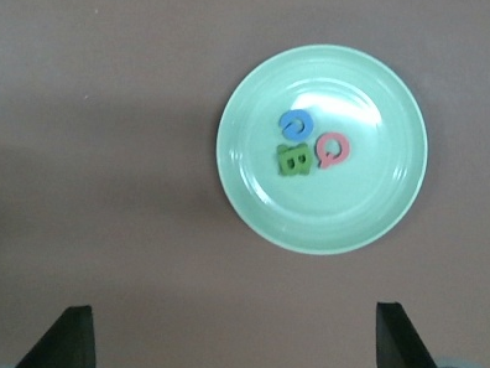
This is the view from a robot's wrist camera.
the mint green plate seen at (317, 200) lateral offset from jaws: Right: 6.4 cm
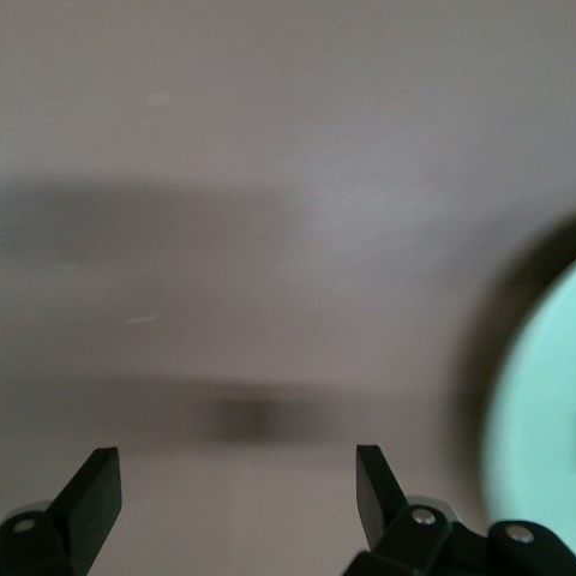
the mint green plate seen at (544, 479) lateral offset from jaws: Right: 13.0 cm
